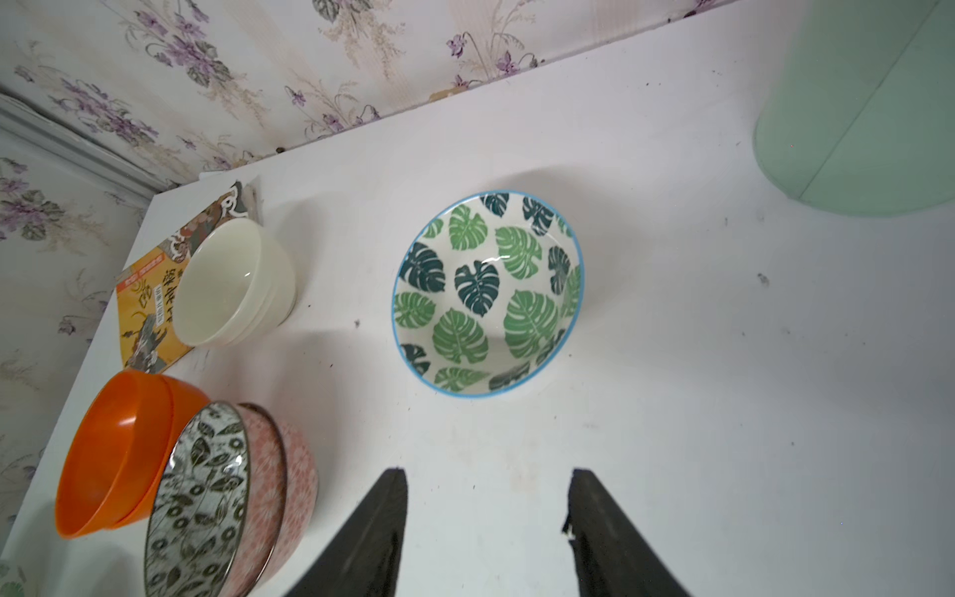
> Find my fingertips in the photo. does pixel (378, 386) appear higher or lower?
higher
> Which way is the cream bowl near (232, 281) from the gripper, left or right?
left
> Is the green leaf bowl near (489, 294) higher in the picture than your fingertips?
yes
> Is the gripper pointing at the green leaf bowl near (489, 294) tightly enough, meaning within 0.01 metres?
no
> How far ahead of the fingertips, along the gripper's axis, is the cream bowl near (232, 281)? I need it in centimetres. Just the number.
25.2
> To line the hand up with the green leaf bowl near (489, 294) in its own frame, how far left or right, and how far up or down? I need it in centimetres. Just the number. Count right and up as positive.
[0.5, -2.2]
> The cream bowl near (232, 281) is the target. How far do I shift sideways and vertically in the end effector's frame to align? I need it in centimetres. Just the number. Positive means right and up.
[-26.0, -5.4]
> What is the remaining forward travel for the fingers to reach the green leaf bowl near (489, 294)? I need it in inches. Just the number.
6.3
